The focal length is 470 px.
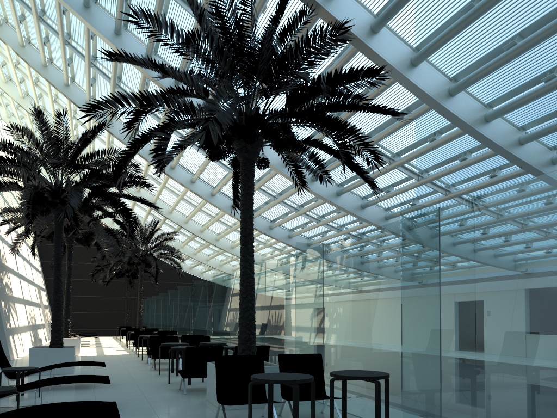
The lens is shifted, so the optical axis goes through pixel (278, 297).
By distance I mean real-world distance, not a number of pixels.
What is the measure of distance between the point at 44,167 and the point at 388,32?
29.7 ft

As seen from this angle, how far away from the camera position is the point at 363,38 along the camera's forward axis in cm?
838

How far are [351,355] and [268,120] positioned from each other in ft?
13.7

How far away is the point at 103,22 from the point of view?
1261cm

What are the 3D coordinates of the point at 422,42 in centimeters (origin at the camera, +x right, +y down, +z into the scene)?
(263, -467, 868)

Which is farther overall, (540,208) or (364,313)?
(364,313)

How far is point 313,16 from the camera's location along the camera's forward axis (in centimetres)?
826

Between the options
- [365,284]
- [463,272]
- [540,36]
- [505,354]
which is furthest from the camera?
[540,36]

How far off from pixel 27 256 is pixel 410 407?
2648 cm

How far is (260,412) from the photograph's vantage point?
7035 mm

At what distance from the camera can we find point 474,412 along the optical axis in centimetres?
474

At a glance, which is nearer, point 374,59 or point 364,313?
point 364,313

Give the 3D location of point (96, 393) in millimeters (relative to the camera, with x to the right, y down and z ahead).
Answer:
(-3369, 1770, 8756)

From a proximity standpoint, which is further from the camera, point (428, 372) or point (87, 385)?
point (87, 385)

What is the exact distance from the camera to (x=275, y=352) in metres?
9.89

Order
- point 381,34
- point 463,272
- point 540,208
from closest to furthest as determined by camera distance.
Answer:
point 540,208 < point 463,272 < point 381,34

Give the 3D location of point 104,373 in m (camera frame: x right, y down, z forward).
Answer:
(-4.34, 1.91, 11.84)

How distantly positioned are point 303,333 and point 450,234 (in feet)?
10.6

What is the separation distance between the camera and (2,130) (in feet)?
89.9

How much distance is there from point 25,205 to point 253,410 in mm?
7363

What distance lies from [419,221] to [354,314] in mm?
2101

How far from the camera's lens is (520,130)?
9757 mm

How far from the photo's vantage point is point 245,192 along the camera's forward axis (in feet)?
26.3
